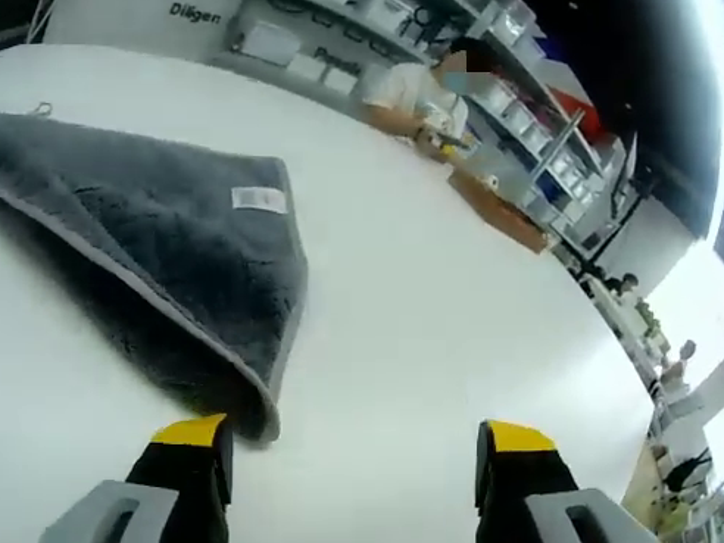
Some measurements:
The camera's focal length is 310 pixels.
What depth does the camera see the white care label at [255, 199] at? 0.263 metres.
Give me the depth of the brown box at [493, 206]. 0.802 metres.
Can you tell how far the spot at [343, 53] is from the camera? 2.158 metres.
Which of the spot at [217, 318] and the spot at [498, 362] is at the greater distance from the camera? The spot at [498, 362].
